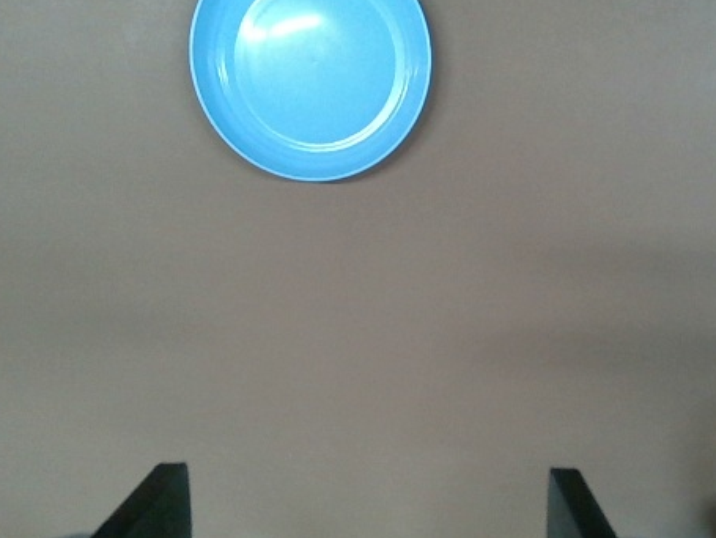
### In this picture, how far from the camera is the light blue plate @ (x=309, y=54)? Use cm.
51.4

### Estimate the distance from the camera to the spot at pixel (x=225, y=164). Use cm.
55.3

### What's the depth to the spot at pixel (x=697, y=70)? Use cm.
49.0

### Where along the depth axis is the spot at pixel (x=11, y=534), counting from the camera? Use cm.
68.5

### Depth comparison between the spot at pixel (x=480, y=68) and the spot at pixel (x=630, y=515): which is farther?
spot at pixel (x=630, y=515)

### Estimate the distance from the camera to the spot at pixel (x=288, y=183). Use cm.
55.2

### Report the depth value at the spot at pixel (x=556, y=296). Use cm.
55.4

